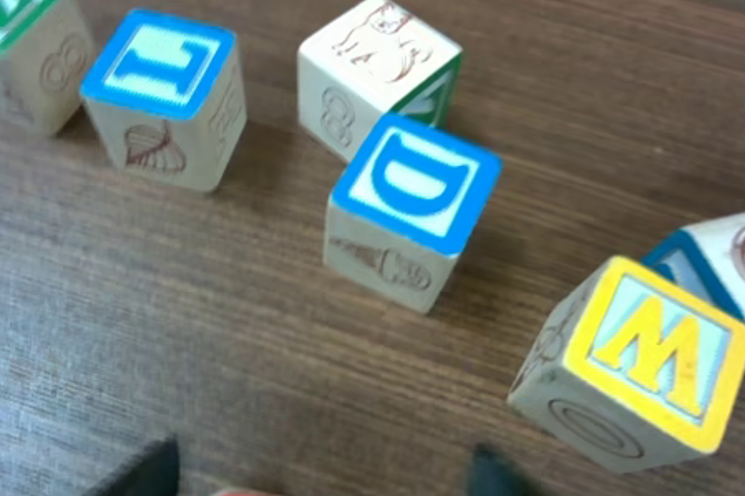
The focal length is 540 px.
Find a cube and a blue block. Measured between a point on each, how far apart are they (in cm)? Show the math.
Cube: at (379, 62), depth ≈ 13.4 cm
Blue block: at (415, 186), depth ≈ 11.8 cm
Gap in the image plane ≈ 3.4 cm
Depth gap = 13.4 - 11.8 = 1.6 cm
Total distance = √(gap in the image plane² + depth gap²) = √(3.4² + 1.6²) = 3.8 cm
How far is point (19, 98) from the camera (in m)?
0.146
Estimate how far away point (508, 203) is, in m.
0.153
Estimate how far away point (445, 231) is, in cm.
11.3
